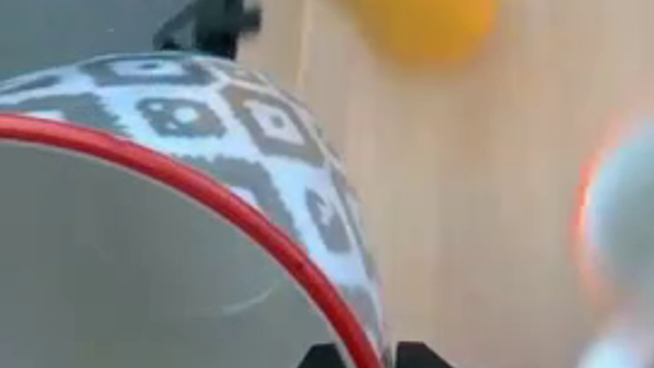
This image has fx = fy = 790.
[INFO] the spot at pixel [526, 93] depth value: 14.6in
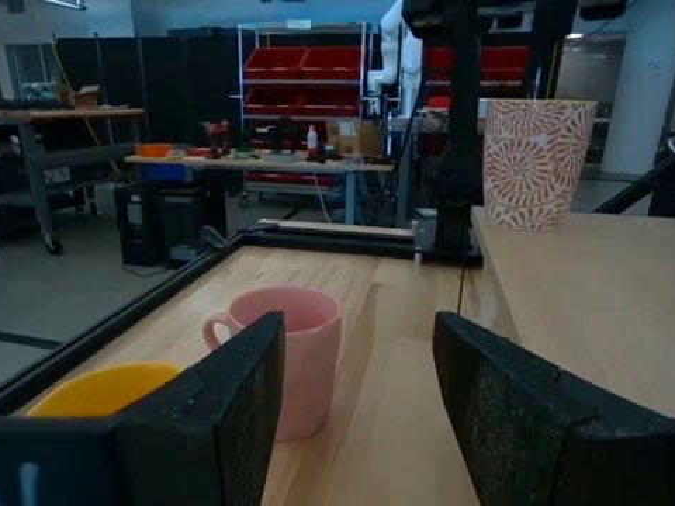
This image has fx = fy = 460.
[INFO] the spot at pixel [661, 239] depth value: 15.0in
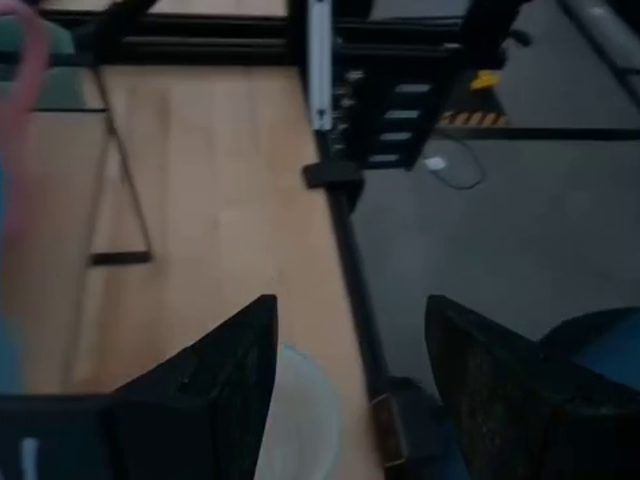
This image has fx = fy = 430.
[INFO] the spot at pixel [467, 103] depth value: 73.3in
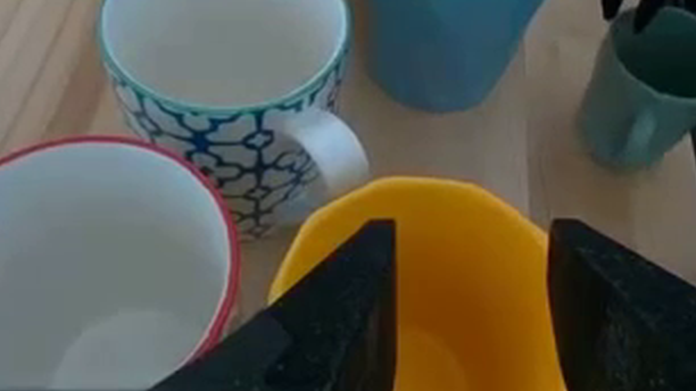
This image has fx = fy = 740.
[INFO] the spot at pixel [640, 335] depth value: 2.9in
